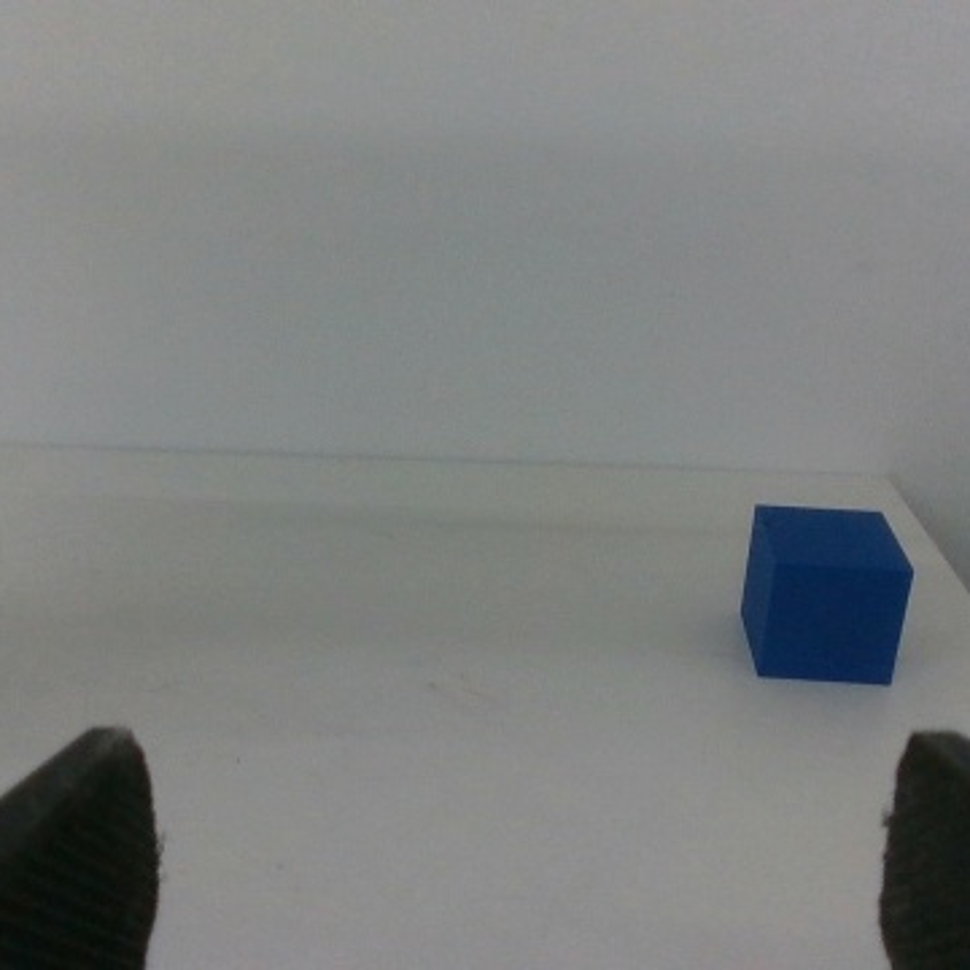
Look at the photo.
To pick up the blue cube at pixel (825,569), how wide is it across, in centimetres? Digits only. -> 6.2
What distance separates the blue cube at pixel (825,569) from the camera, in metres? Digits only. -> 0.464
